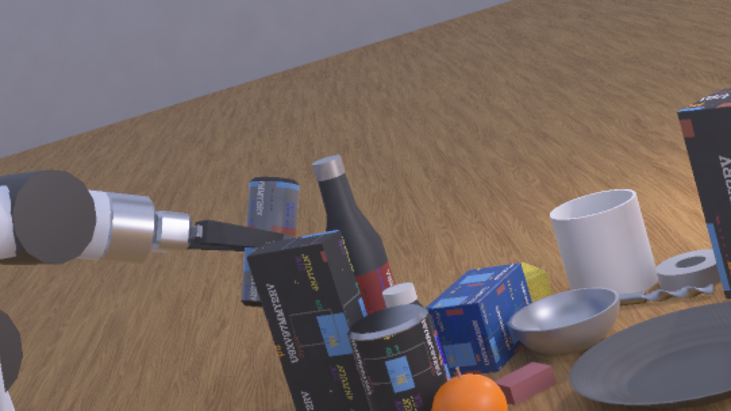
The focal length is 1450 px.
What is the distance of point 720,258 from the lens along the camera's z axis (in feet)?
4.591

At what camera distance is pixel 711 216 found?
4.559 ft

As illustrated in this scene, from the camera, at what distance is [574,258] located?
1.510 m

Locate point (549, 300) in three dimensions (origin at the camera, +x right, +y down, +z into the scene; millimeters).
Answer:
(183, 95, 1454)

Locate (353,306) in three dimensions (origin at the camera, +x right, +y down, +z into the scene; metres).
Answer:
(-0.011, 0.094, 1.363)

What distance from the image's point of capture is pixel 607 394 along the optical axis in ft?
4.041

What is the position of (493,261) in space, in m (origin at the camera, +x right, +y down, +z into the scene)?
(0.157, 0.069, 1.789)

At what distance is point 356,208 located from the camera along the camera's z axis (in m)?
1.451

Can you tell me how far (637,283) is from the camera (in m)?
1.503

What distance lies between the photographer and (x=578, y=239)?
4.914 ft

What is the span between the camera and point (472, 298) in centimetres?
140.5

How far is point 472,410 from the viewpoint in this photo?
3.970ft
